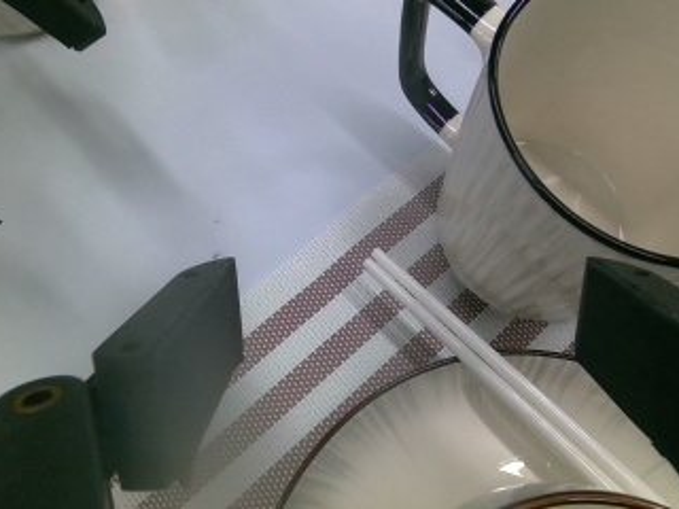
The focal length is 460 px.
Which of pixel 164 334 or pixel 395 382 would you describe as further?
pixel 395 382

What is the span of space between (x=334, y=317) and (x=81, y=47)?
140 mm

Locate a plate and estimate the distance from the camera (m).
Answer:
(419, 454), 0.167 m

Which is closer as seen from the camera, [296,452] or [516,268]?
[516,268]

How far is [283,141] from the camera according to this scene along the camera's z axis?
218 mm

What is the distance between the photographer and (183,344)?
73mm

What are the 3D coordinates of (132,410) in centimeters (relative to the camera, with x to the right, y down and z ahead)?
(-2.9, 2.2, 6.5)

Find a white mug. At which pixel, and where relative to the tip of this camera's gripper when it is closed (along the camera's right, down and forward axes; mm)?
(643,160), offset (102, -45, 60)

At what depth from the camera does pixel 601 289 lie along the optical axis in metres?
0.08

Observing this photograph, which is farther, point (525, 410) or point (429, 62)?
point (429, 62)

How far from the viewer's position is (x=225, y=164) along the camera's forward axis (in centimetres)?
21.6

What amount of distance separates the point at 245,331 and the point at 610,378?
143 millimetres

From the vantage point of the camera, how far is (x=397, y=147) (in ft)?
0.70

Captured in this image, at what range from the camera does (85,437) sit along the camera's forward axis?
0.06 meters

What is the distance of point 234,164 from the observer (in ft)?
0.71

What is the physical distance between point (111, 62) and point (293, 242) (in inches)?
5.27

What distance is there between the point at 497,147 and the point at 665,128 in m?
0.09

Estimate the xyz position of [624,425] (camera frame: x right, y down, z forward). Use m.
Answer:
(0.098, 0.059, 0.152)

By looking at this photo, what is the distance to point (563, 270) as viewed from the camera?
12.0 cm
